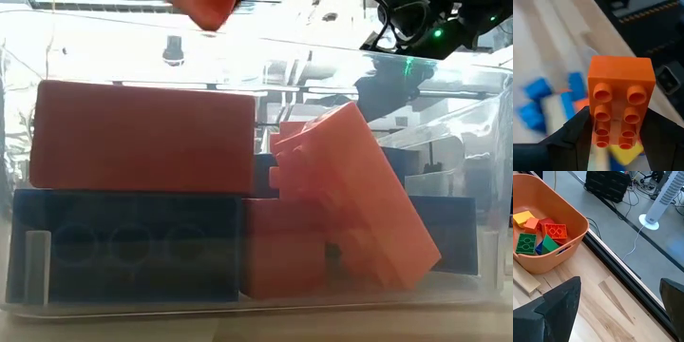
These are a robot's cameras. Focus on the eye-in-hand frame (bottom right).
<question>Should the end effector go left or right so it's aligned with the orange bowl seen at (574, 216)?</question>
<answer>left</answer>
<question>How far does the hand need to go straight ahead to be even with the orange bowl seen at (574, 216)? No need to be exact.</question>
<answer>9 inches</answer>
